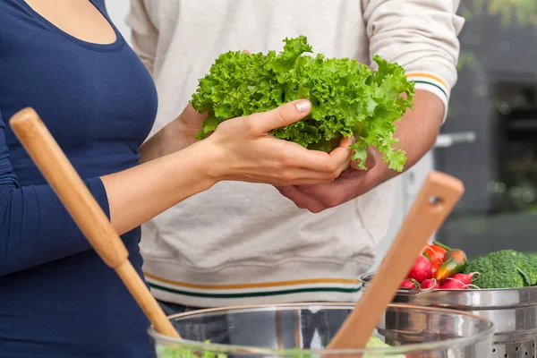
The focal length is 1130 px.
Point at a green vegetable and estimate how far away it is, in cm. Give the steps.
Pixel: (318, 84)
Edge pixels: (200, 80), (404, 113)
Apparent span = sqrt((404 - 200)**2 + (113 - 80)**2) = 207 px
Real span ~ 22.0 cm
Distance from the camera = focal length * real span / apparent span = 1130 * 22.0 / 207 = 120.1 cm
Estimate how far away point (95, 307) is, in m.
1.209
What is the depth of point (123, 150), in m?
1.261
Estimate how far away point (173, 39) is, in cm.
149.2
